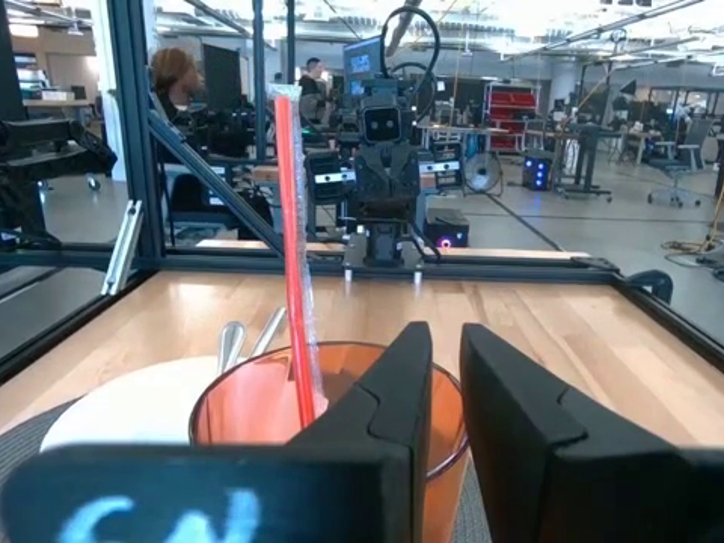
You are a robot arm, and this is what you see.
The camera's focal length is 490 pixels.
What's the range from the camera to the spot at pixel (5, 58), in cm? about 279.4 centimeters
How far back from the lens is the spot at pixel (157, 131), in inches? about 29.8 inches
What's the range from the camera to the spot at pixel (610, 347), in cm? about 57.4 centimeters
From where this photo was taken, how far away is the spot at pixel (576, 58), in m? about 4.484 meters
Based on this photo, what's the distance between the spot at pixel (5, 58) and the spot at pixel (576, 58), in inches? about 174.5 inches
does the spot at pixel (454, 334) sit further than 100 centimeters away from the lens no
